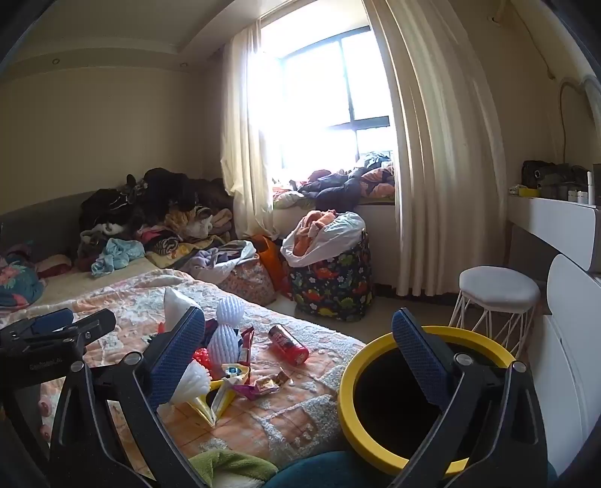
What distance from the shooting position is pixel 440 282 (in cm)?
114.7

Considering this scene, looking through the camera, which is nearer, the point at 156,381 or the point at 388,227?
the point at 156,381

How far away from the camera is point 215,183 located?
6.726 ft

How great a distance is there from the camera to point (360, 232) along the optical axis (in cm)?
122.7

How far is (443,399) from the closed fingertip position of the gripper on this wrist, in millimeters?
90

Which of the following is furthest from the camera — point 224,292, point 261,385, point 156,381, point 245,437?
point 224,292

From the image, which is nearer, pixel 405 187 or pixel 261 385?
pixel 261 385

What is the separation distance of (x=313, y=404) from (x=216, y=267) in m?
1.223

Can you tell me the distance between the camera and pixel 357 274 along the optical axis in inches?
48.12

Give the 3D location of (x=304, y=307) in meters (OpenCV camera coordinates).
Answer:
(0.032, 0.373, 1.382)

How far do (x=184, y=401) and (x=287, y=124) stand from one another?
2.801 metres

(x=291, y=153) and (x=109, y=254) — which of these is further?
(x=291, y=153)

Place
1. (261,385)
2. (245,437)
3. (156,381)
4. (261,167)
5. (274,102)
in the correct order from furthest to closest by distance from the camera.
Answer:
1. (274,102)
2. (261,167)
3. (261,385)
4. (245,437)
5. (156,381)

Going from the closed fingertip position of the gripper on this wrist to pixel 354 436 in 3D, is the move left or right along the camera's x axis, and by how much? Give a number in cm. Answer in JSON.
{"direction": "right", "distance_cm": 5.3}

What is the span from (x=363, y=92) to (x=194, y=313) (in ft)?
8.139

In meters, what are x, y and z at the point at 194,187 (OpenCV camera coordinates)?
(-0.876, -0.491, 1.753)

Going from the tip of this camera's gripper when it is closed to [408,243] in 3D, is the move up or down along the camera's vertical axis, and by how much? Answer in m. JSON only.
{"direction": "up", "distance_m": 0.055}

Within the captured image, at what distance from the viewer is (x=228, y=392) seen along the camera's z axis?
9.62 inches

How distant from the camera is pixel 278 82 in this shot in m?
2.388

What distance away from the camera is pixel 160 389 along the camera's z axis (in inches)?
2.49

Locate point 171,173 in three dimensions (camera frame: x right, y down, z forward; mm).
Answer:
(-1072, -610, 1663)

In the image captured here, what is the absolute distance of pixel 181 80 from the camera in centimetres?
209.6

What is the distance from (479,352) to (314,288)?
104.0 centimetres

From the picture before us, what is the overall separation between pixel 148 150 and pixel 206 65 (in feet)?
4.438

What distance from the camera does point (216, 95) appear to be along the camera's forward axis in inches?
86.41

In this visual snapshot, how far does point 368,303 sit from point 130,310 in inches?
48.35

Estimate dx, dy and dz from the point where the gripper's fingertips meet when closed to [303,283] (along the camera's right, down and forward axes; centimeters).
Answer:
(2.2, 17.9, 118.6)
